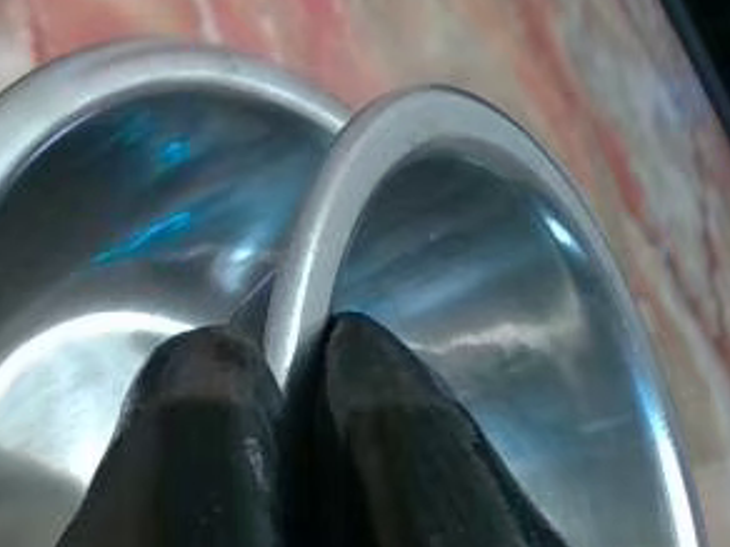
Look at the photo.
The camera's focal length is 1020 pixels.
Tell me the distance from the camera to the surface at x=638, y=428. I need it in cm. 18.2
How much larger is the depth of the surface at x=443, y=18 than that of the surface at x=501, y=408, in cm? 22.4
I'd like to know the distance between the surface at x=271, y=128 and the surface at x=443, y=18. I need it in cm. 25.2
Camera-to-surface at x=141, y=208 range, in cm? 17.2
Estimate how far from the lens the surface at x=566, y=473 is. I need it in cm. 18.2
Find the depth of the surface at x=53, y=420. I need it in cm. 16.2
